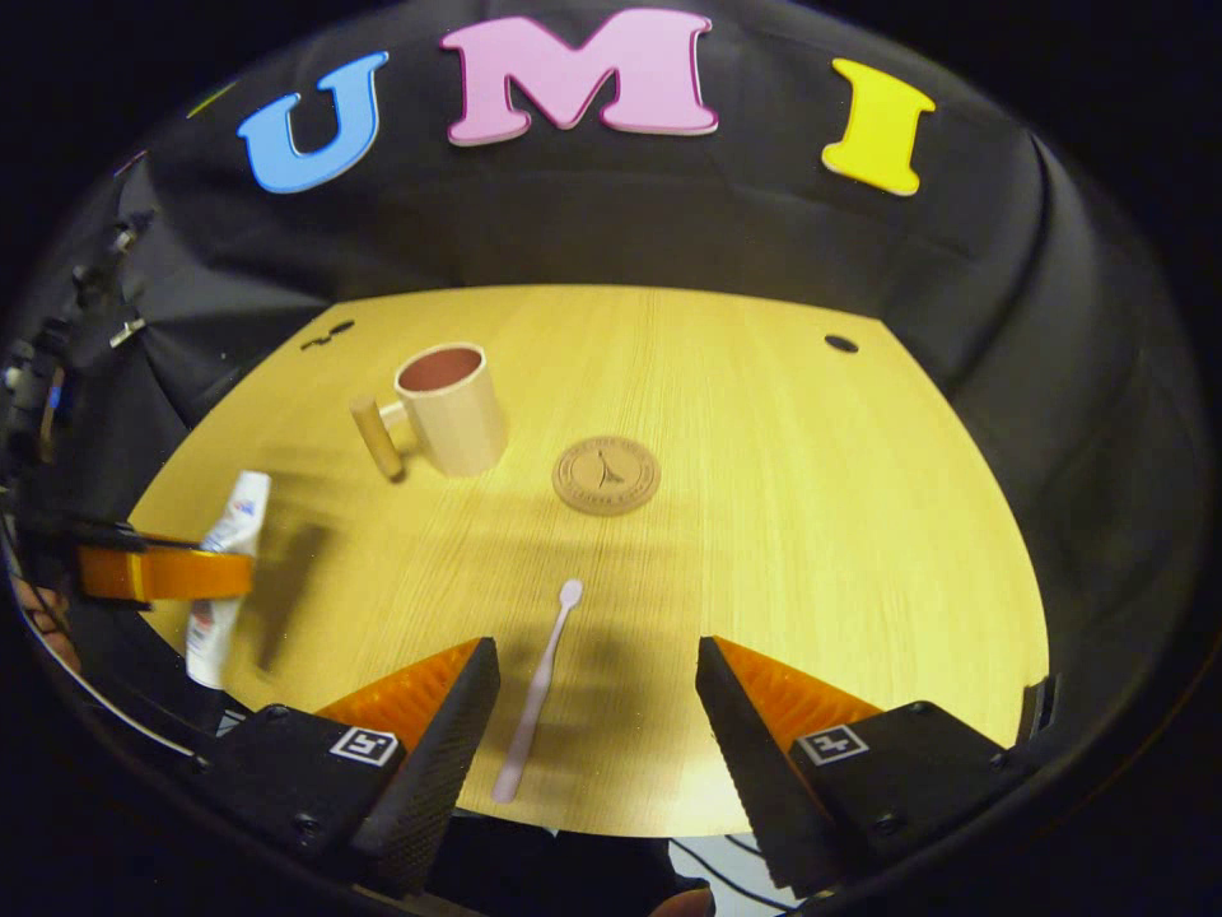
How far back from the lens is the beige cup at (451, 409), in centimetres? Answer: ~29.7 centimetres
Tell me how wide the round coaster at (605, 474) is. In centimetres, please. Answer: ~9.0 centimetres
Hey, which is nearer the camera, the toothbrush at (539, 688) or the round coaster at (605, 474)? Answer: The toothbrush
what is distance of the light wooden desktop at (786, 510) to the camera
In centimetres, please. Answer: ~30.0 centimetres
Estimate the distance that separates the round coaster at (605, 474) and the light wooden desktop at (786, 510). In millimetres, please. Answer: ~154 millimetres
